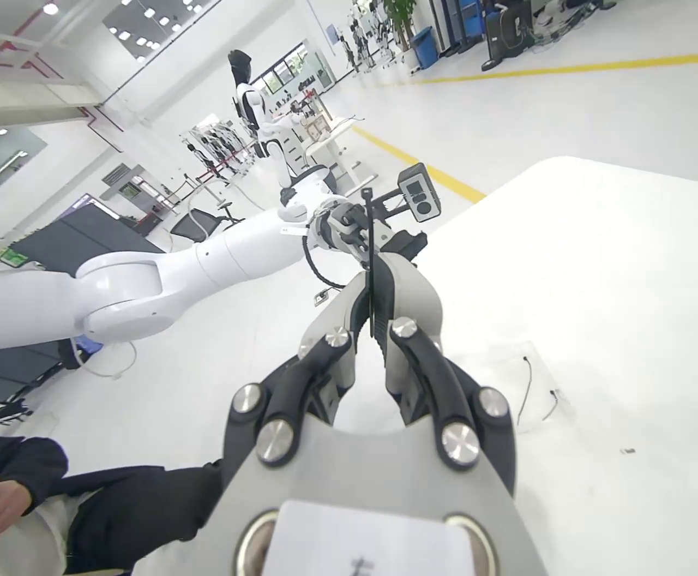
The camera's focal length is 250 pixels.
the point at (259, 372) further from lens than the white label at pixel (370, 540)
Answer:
yes
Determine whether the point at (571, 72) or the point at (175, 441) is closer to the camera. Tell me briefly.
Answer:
The nearer one is the point at (175, 441).
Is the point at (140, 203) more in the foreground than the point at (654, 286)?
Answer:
no
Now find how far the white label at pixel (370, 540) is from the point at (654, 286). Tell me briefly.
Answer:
The distance is about 0.48 meters.
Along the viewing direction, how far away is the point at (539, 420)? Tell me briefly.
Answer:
The camera is 0.30 meters from the point at (539, 420).
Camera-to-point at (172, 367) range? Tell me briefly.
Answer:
Roughly 2.19 meters.
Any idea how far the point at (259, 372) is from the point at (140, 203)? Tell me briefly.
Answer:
Around 6.23 meters.
